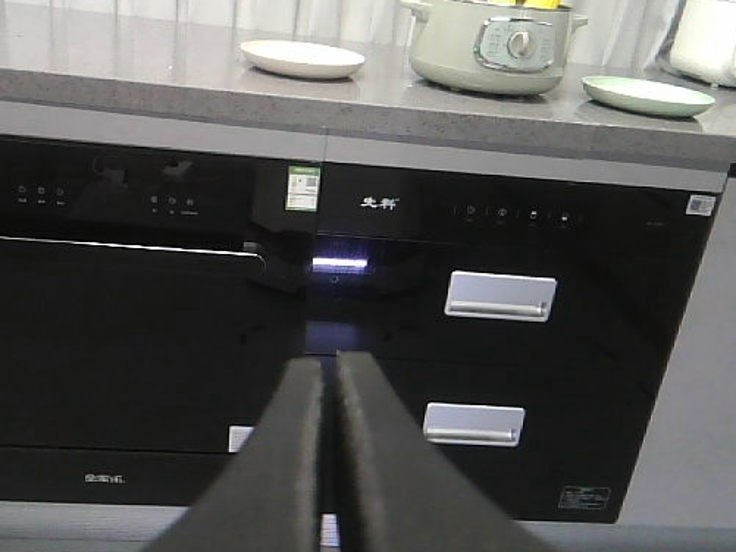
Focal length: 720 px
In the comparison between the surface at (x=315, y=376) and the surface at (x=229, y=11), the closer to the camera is the surface at (x=315, y=376).
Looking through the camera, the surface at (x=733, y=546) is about 1.50 m away.
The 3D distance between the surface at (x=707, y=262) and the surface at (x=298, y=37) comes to 0.89 m.
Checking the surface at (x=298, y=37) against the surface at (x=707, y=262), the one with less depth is the surface at (x=707, y=262).
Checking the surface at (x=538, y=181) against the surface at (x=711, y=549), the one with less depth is the surface at (x=538, y=181).
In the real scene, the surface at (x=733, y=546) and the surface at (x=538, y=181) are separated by 0.91 m, point to point.
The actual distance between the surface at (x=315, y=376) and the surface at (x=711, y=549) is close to 1.62 m.
